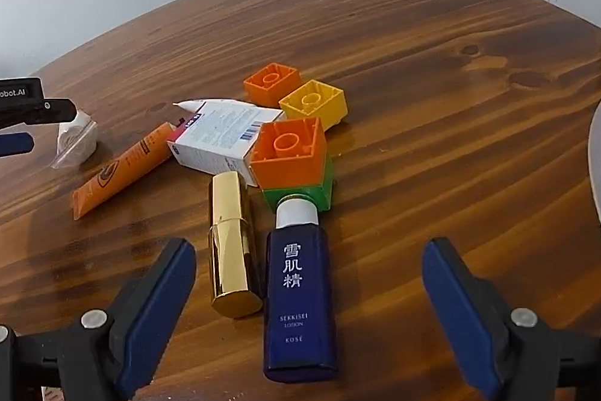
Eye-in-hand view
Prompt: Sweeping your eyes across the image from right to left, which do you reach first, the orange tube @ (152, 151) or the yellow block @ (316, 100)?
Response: The yellow block

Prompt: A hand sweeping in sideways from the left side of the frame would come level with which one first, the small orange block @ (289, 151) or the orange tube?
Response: The orange tube

